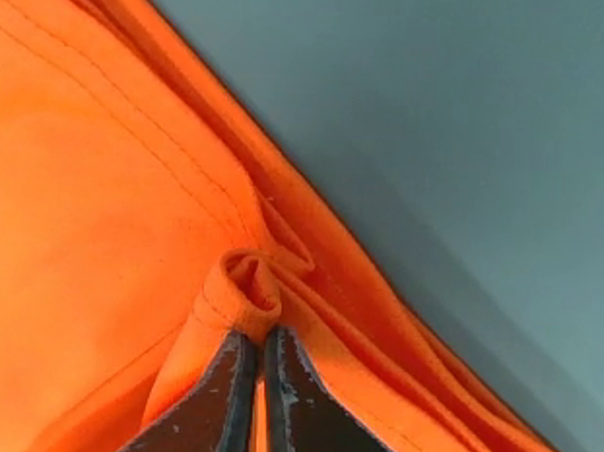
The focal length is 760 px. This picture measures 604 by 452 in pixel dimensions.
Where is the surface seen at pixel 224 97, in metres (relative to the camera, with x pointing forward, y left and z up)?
(0.159, 0.016, 0.027)

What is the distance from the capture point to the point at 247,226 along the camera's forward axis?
0.163 m

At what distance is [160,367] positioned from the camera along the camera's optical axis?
18.3 cm

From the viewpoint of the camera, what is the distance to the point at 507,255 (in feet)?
0.511

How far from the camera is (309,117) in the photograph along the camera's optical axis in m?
0.160

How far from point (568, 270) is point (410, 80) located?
1.93 inches

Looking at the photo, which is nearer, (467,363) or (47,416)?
(467,363)

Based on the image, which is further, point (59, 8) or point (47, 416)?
point (47, 416)

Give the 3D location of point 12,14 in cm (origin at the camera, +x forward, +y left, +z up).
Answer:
(15.6, 6.0, 4.4)

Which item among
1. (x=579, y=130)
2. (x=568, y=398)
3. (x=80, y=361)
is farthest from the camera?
(x=80, y=361)

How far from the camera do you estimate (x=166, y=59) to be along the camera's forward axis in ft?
0.521

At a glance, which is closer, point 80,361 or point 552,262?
point 552,262

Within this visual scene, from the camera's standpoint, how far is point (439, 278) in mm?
163

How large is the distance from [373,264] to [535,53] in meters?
0.055

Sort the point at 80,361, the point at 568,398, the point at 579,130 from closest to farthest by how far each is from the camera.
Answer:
the point at 579,130, the point at 568,398, the point at 80,361

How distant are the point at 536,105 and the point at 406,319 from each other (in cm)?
5.1

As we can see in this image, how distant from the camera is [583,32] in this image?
13.6cm

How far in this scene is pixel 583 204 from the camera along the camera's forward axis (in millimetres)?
147

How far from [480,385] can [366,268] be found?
0.120 feet

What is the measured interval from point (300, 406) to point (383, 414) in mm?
66

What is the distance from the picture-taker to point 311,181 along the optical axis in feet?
0.540

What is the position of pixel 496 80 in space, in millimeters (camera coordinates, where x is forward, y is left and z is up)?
(144, -36, 27)

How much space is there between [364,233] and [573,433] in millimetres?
63
